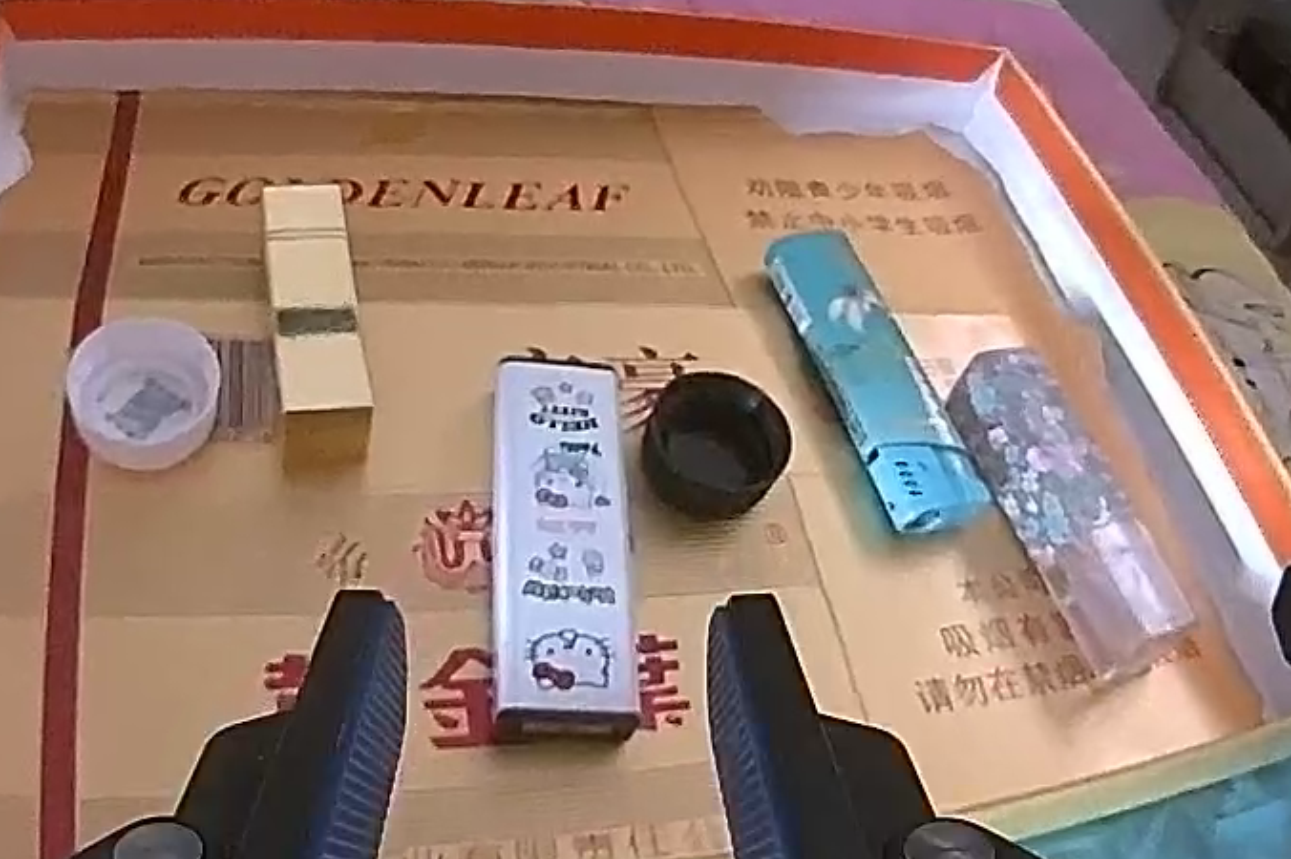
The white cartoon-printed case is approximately 2.7 cm in width.
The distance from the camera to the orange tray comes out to 30.6 cm.
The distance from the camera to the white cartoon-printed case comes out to 21.5 cm.
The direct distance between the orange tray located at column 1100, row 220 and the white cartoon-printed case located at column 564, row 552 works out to 19.0 cm.
